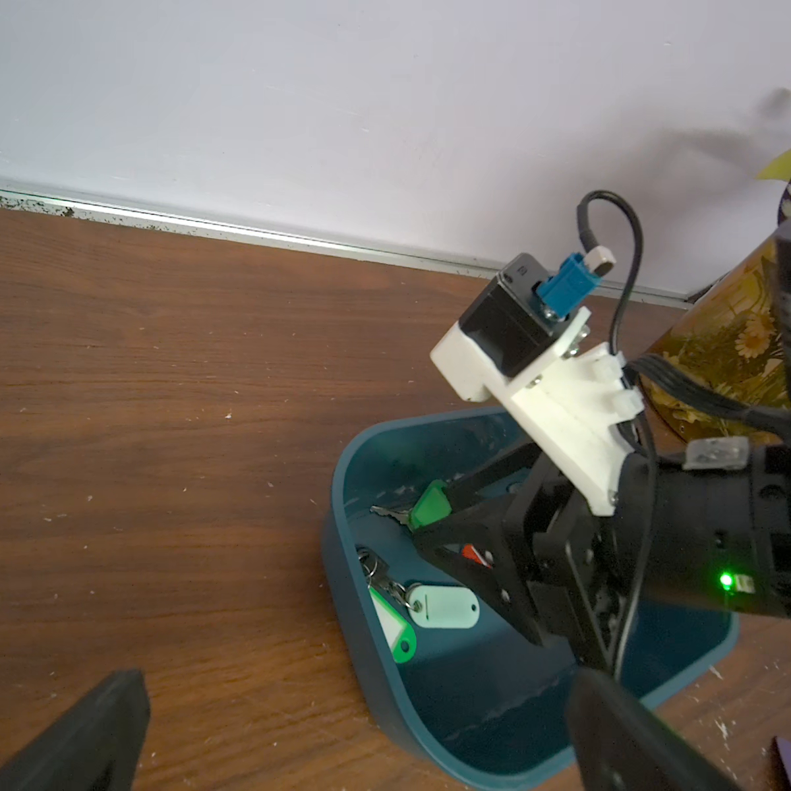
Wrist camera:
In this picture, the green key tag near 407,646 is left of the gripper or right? Right, that's it.
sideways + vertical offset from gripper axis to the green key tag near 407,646 Move the gripper 3.3 cm right and 13.0 cm down.
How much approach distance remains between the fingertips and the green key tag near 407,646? It's 11.0 cm.
